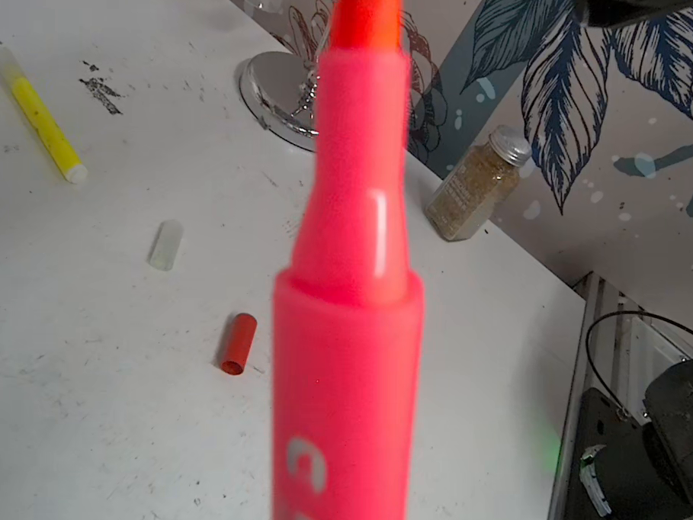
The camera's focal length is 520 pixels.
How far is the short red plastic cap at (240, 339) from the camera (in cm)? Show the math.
Physical size ≈ 3.9 cm
Edges: (230, 373), (248, 313)
Apparent size = √((248 - 230)² + (373 - 313)²) = 63 px
Depth = focal length × physical size / apparent size = 520 × 3.9 / 63 = 32.2 cm
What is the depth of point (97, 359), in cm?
30.4
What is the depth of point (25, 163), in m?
0.367
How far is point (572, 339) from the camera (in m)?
0.549
